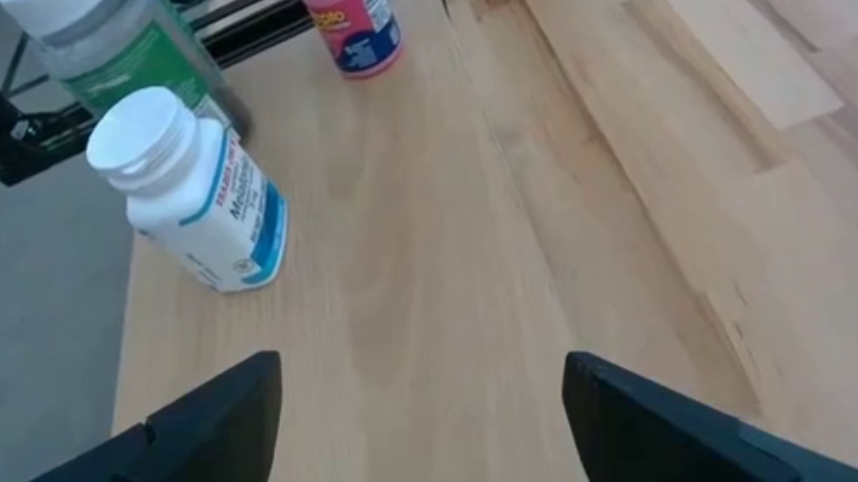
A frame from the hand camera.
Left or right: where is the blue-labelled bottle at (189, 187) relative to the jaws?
left
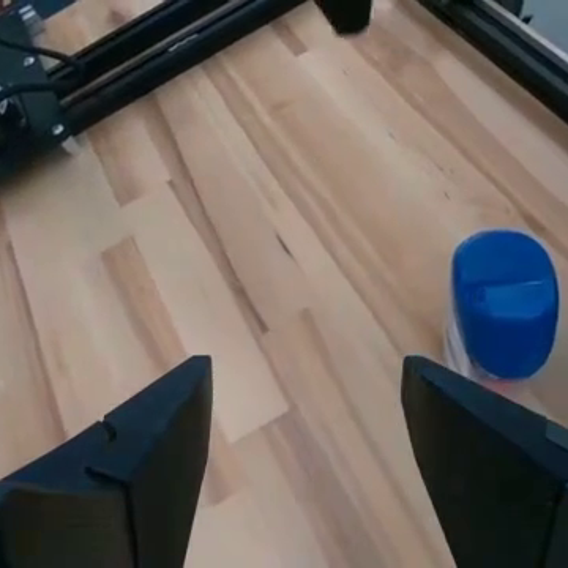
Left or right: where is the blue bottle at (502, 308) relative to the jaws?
right
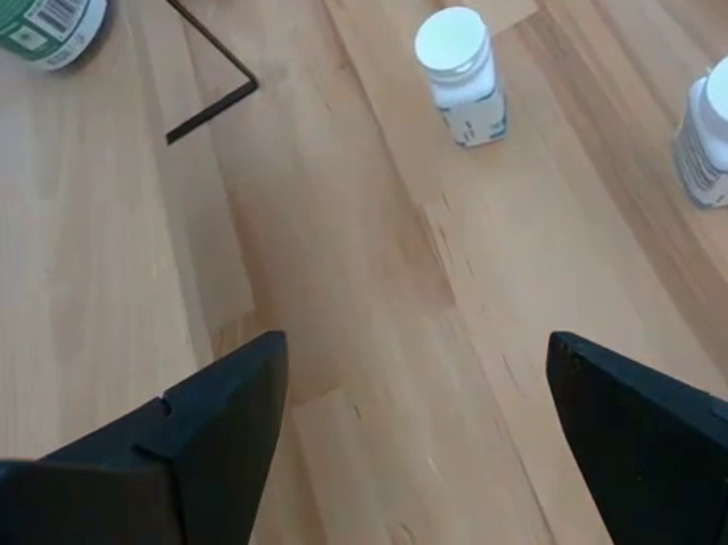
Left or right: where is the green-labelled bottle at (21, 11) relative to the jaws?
left
